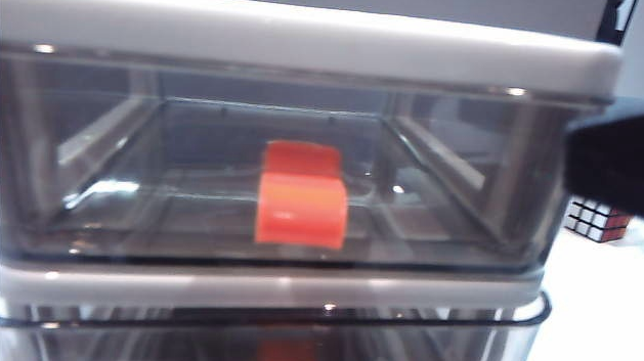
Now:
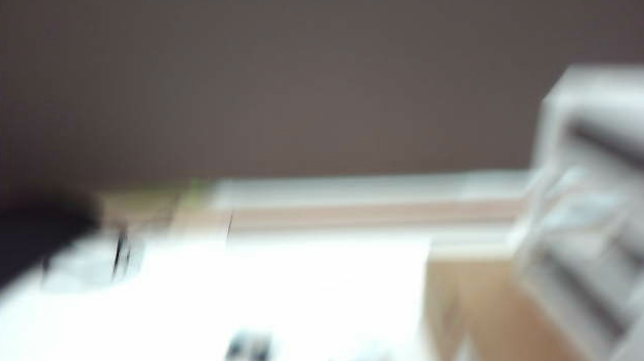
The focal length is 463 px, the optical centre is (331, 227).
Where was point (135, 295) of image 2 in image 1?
out of view
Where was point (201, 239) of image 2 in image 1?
out of view
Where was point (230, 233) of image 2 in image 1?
out of view
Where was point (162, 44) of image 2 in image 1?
out of view
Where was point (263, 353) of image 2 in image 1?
out of view
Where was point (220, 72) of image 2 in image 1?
out of view
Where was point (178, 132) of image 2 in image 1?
out of view
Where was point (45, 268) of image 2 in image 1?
out of view
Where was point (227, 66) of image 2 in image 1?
out of view
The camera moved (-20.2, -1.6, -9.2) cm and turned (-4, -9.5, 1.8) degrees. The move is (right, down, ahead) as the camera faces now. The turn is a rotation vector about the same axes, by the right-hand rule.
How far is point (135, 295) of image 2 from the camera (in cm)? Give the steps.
In image 1: out of view, so can't triangulate
Estimated depth ≈ 51.7 cm
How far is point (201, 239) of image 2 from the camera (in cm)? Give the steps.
In image 1: out of view, so can't triangulate
Estimated depth ≈ 62.8 cm
